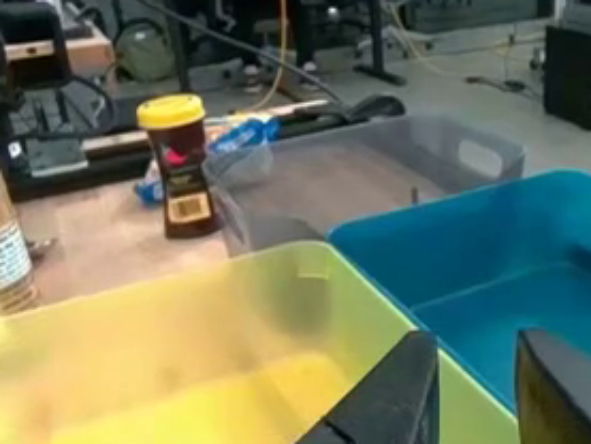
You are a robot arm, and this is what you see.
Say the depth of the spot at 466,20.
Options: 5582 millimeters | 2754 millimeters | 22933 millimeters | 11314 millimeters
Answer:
5582 millimeters
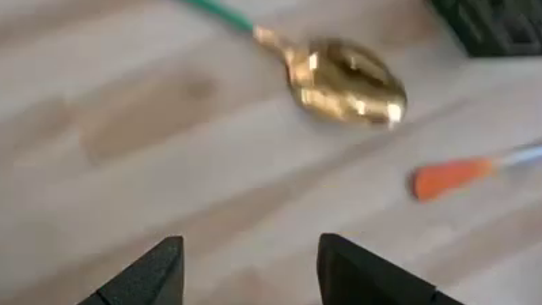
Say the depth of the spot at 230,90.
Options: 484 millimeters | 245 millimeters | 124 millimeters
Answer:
245 millimeters
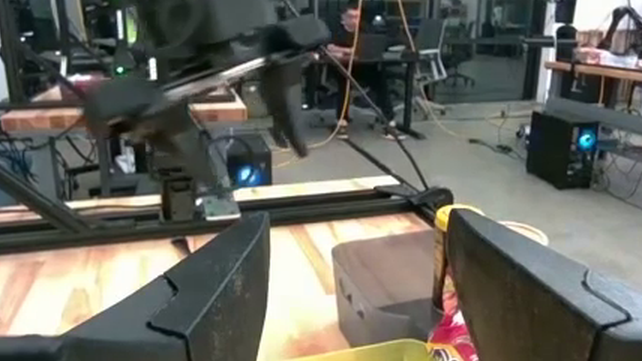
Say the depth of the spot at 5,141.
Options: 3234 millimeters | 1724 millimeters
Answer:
1724 millimeters
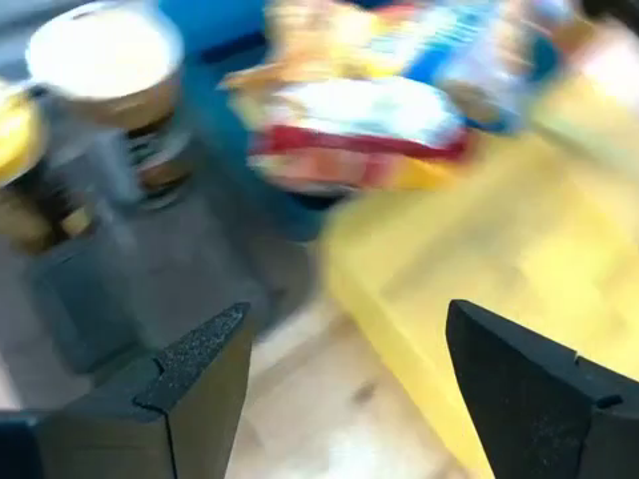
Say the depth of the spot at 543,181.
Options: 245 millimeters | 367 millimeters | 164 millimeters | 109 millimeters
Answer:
367 millimeters
